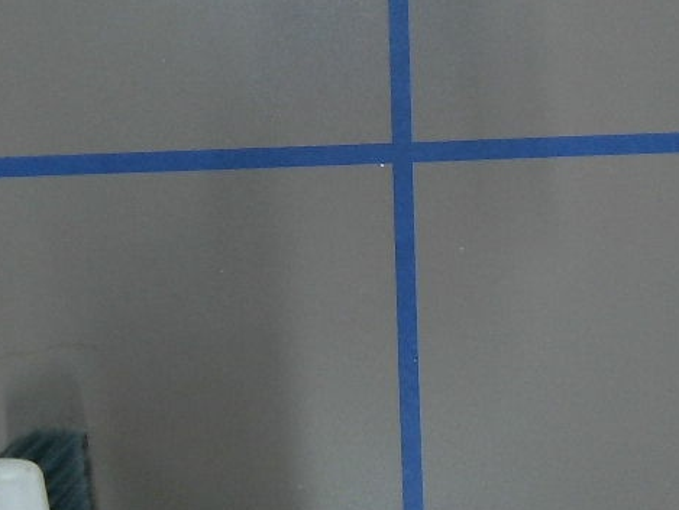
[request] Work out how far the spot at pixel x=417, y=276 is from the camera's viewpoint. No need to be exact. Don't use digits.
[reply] thirty-three centimetres
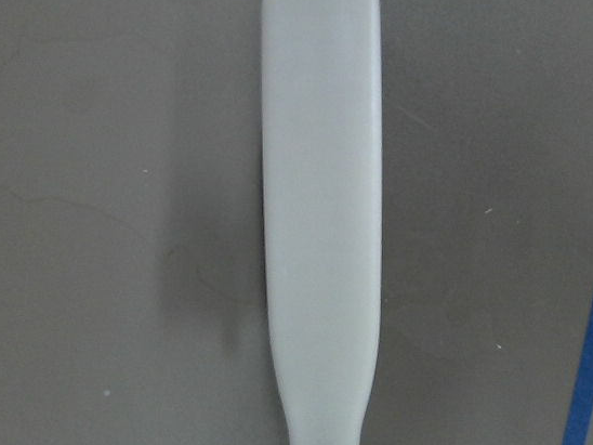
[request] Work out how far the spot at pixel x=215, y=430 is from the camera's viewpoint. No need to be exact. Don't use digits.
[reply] twenty-three centimetres
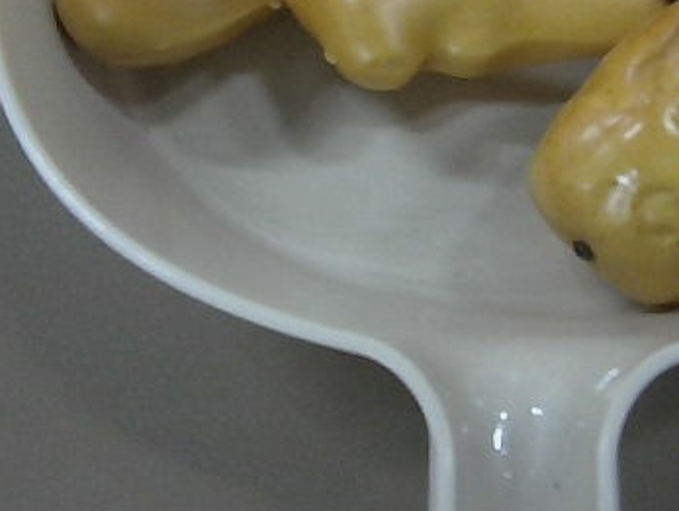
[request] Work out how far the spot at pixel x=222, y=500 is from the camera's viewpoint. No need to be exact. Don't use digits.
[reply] twenty-one centimetres
